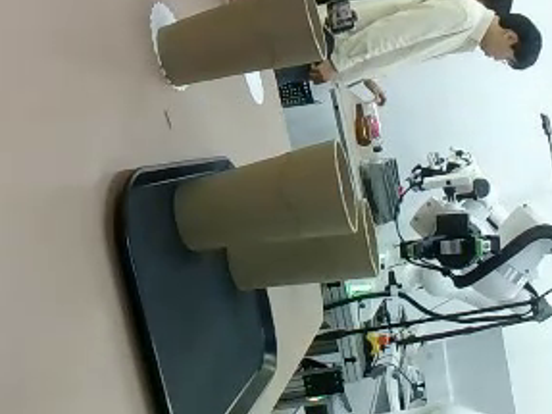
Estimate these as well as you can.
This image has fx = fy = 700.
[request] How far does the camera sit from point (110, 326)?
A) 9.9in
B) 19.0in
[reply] B
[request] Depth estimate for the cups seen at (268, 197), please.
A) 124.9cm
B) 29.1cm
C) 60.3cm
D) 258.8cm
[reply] C
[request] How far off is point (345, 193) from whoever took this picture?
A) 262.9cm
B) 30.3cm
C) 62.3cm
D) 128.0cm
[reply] C
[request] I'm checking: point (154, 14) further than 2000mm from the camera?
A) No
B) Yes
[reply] A
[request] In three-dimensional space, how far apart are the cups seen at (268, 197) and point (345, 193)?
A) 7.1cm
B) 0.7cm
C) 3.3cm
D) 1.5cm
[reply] A
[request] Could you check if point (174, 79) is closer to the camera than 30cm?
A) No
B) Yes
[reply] A
